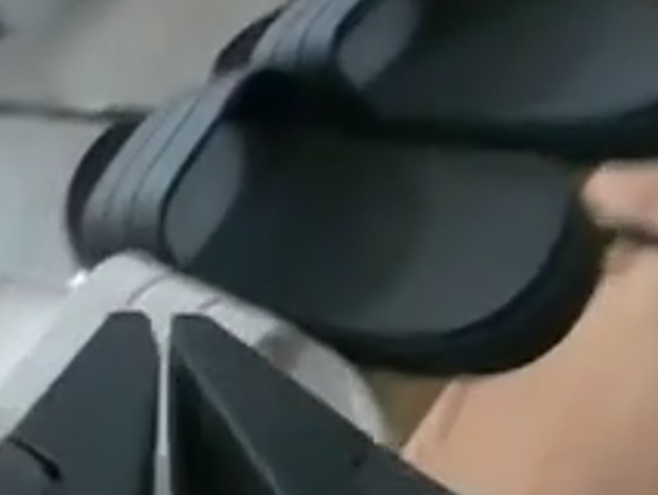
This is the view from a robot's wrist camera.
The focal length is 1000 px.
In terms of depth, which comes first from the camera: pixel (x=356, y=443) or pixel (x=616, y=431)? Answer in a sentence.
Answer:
Between pixel (x=356, y=443) and pixel (x=616, y=431), the one closer to the camera is pixel (x=356, y=443).
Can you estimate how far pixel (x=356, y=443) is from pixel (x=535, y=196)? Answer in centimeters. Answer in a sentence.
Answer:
Taking depth into account, pixel (x=535, y=196) and pixel (x=356, y=443) are 27.0 centimeters apart.
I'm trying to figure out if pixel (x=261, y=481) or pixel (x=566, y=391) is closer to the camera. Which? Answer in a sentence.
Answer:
Looking at pixel (x=261, y=481) and pixel (x=566, y=391), the camera sits closer to pixel (x=261, y=481).
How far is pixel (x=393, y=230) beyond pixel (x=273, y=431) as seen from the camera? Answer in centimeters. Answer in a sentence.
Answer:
Along the viewing axis, pixel (x=393, y=230) lies beyond pixel (x=273, y=431) by 28.6 centimeters.
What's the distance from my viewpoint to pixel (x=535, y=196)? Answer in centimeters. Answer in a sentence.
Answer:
Pixel (x=535, y=196) appears at a camera distance of 33.9 centimeters.
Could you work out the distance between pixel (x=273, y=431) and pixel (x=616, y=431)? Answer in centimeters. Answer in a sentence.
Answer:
Going straight from pixel (x=273, y=431) to pixel (x=616, y=431) covers 43.7 centimeters.
